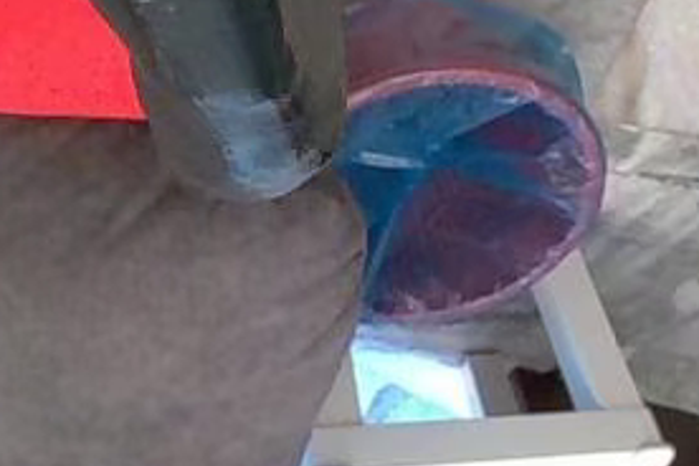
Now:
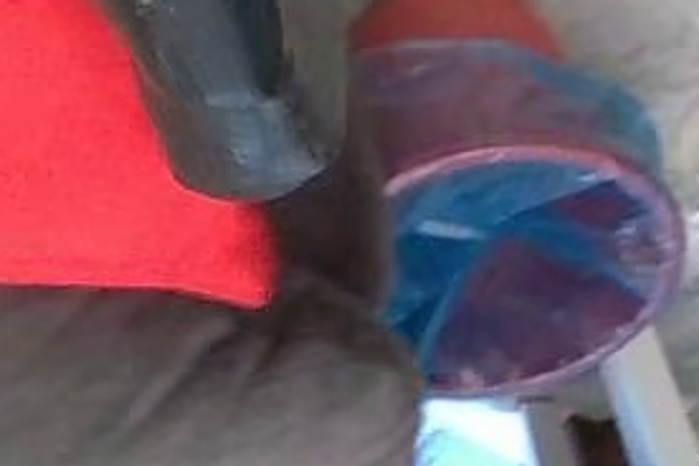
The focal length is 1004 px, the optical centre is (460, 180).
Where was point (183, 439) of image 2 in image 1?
[162, 244]
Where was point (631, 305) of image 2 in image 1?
[560, 226]
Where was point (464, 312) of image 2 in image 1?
[406, 245]
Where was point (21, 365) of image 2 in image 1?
[24, 181]
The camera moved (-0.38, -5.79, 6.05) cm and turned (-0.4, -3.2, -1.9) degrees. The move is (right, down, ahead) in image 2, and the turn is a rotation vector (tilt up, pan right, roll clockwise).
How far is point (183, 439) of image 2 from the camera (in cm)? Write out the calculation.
In image 1: (162, 244)
Lens distortion: small
Corrected for the turn = (162, 244) rotated by (0.4, 3.2, 1.9) degrees = (220, 227)
Parallax in y = 227 - 439 = -212 px
Pixels from centre = 227 - 180 = 47 px
Depth = (focal length * move down - pixels from centre * move ahead) / parallax = (1004 * (-5.79) - 47 * 6.05) / (-212) = (-5813.16 - 284.35) / (-212) = -6097.51 / (-212) = 28.8 cm
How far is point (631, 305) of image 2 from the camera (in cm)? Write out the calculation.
In image 1: (560, 226)
Lens distortion: small
Corrected for the turn = (560, 226) rotated by (0.4, 3.2, 1.9) degrees = (615, 224)
Parallax in y = 224 - 305 = -81 px
Pixels from centre = 224 - 180 = 44 px
Depth = (focal length * move down - pixels from centre * move ahead) / parallax = (1004 * (-5.79) - 44 * 6.05) / (-81) = (-5813.16 - 266.2) / (-81) = -6079.36 / (-81) = 75.1 cm
